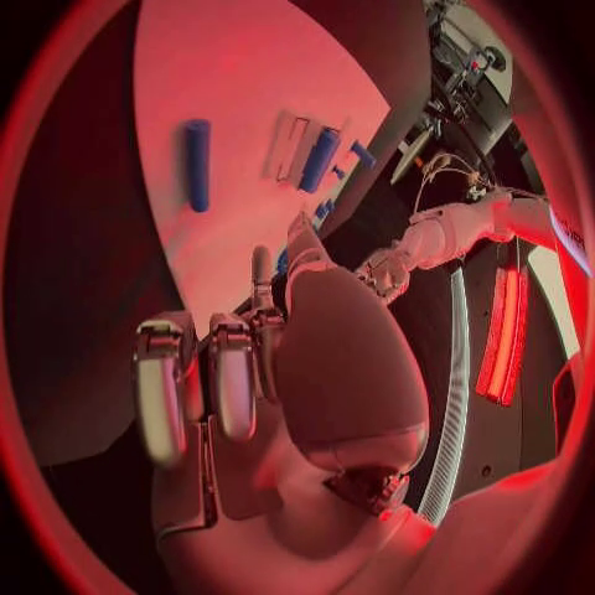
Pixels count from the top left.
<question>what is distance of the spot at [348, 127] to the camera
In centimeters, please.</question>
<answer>18.4 cm.</answer>
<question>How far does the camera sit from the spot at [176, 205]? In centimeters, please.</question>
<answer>9.8 cm.</answer>
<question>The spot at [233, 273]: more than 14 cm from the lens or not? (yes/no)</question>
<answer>Yes.</answer>
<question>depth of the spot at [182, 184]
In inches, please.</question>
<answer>3.6 in.</answer>
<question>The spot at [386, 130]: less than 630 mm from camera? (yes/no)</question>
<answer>Yes.</answer>
